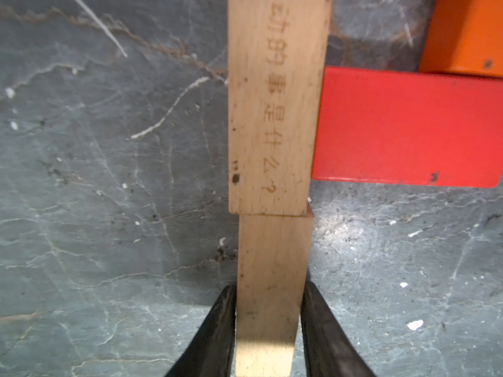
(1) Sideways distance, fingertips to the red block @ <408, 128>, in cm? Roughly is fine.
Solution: 4 cm right
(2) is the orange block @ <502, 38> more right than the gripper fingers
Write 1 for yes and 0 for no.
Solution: 1
